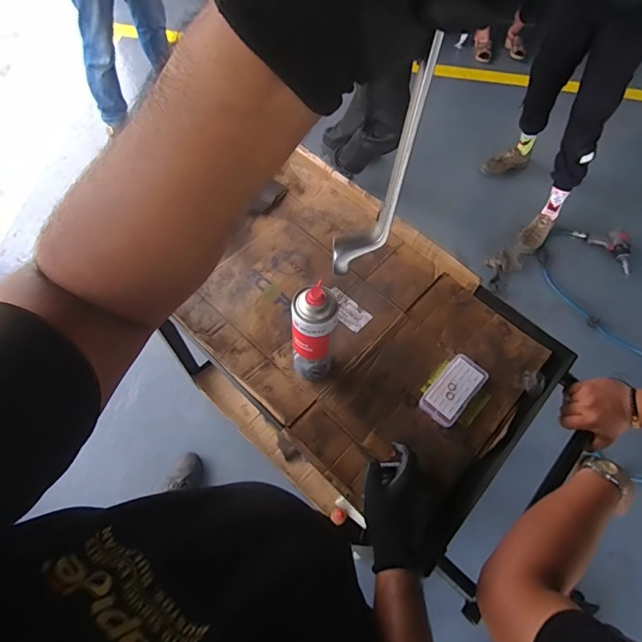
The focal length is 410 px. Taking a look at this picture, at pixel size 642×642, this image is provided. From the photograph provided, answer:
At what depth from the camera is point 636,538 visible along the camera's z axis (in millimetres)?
1331

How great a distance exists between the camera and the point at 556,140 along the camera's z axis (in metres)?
1.88

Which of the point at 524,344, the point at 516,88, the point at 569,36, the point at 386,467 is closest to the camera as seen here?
the point at 386,467

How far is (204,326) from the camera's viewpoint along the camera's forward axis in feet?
2.48

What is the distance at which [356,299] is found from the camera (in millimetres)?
799

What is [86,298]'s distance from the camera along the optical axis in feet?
0.85

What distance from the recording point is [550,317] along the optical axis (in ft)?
5.22

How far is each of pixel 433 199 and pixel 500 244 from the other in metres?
0.40

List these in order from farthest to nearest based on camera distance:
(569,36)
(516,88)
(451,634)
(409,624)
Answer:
(516,88), (569,36), (451,634), (409,624)

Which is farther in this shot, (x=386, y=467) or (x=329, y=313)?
(x=386, y=467)

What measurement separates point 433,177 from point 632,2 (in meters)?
0.95

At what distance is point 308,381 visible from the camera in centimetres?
71.6

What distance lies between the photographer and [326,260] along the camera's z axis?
2.732ft

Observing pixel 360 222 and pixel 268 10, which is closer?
pixel 268 10

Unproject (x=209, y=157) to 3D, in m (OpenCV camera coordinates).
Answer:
(-0.050, -0.074, 0.189)

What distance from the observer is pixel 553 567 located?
20.60 inches

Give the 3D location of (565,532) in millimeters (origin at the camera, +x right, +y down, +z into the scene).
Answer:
(334, 289, 552)

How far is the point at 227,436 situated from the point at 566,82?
1980mm

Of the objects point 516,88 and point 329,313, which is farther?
point 516,88

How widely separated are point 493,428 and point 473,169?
1756 millimetres

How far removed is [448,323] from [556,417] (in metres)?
0.24

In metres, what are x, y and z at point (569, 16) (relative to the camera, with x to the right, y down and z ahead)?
(0.948, -1.163, 1.544)
